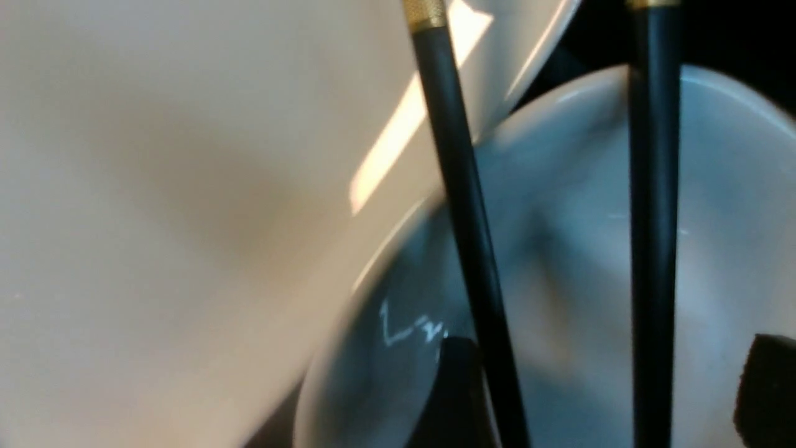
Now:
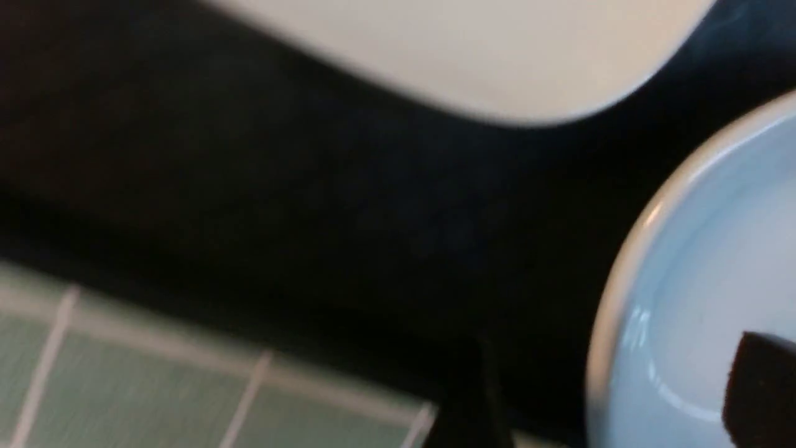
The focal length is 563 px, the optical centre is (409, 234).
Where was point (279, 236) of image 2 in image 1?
out of view
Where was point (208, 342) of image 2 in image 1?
out of view
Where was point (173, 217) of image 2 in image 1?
out of view
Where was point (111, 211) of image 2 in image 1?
out of view
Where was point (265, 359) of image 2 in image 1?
out of view
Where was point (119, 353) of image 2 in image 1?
out of view
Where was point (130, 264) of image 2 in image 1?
out of view
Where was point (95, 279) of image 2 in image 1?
out of view
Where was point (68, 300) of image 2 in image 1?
out of view
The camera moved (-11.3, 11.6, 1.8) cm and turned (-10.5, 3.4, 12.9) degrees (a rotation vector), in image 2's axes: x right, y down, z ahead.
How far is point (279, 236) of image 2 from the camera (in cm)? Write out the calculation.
Same point in image 1: out of view, so can't triangulate
Depth ≈ 13.7 cm
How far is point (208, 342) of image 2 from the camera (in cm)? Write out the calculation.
Same point in image 1: out of view, so can't triangulate
Depth ≈ 14.4 cm
